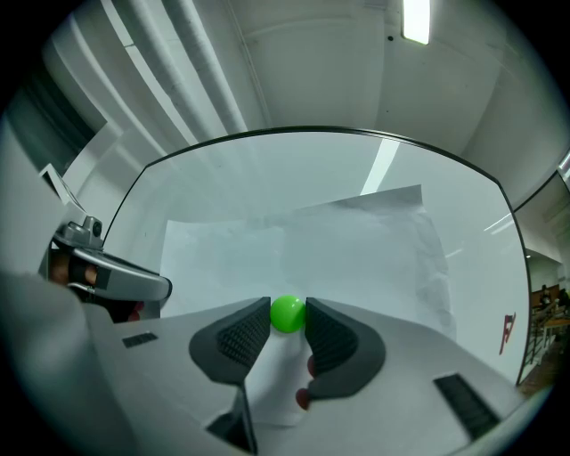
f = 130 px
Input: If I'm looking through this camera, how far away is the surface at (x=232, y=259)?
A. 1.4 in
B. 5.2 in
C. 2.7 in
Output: B
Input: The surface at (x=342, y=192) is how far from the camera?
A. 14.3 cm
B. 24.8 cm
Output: A
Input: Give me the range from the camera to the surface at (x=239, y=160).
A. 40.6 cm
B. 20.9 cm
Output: B
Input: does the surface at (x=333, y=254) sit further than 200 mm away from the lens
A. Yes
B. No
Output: B
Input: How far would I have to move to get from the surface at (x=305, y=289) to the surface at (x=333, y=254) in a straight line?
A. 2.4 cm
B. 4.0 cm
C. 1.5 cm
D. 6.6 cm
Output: B
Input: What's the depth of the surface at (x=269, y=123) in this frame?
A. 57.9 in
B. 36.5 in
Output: A
